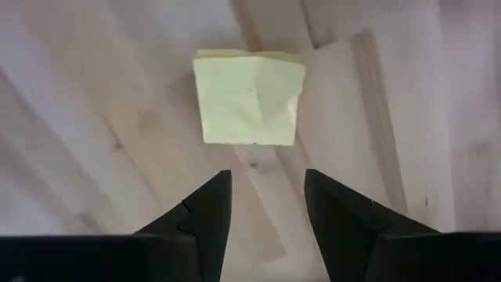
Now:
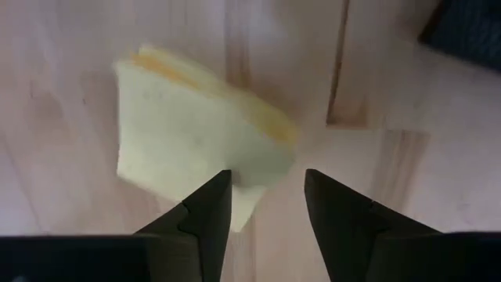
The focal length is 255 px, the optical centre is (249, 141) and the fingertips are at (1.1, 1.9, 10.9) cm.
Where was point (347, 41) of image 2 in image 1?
out of view
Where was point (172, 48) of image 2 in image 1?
[209, 46]
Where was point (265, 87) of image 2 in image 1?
[271, 42]
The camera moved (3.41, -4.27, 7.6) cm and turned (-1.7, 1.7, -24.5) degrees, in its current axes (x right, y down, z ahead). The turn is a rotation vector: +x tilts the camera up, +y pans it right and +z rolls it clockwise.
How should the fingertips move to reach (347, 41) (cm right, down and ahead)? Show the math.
Same point in image 1: out of view, so can't triangulate
Depth by eye ≈ 9.9 cm
Right of the camera = (x - centre x) × depth / focal length = (347 - 249) × 9.9 / 255 = 3.8 cm
Down from the camera = (y - centre y) × depth / focal length = (41 - 141) × 9.9 / 255 = -3.9 cm
From the fingertips = (right, down, depth) - fingertips = (3.8, -3.9, 9.9) - (1.1, 1.9, 10.9) = (2.7, -5.8, -1.0) cm
Between the fingers? no
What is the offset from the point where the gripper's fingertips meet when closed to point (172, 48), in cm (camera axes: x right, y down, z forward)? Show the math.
Same point in image 1: (209, 46)
Lens distortion: small
Corrected for the turn = (209, 46) rotated by (1.7, -1.7, 24.5) degrees = (246, 27)
Parallax in x = 246 - 172 = 74 px
Pixels from centre = 246 - 249 = -3 px
Depth = (focal length × move right - pixels from centre × move ahead) / parallax = (255 × 3.41 - (-3) × 7.6) / 74 = (869.55 - (-22.8)) / 74 = 892.35 / 74 = 12.1 cm
Right of the camera = (x - centre x) × depth / focal length = (172 - 249) × 12.1 / 255 = -3.7 cm
Down from the camera = (y - centre y) × depth / focal length = (48 - 141) × 12.1 / 255 = -4.4 cm
From the fingertips = (right, down, depth) - fingertips = (-3.7, -4.4, 12.1) - (1.1, 1.9, 10.9) = (-4.8, -6.3, 1.2) cm
Between the fingers? no
